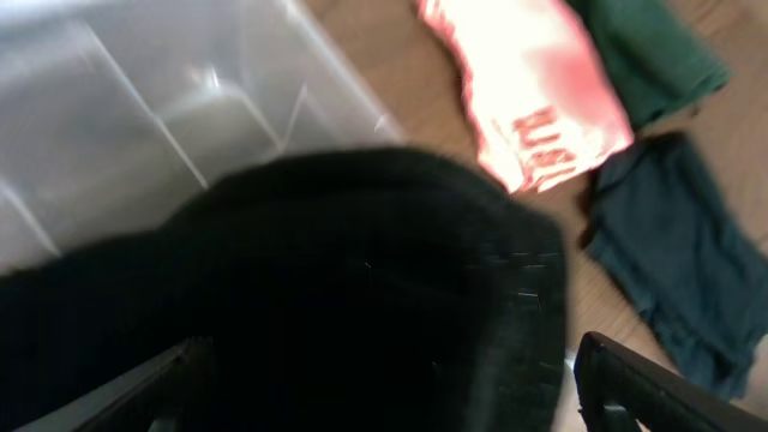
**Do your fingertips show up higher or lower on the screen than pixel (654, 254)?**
lower

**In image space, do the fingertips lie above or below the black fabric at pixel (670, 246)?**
below

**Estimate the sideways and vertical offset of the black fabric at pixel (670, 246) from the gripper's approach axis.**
right by 29.0 cm and down by 13.0 cm

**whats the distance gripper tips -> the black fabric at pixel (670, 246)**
41.8 cm

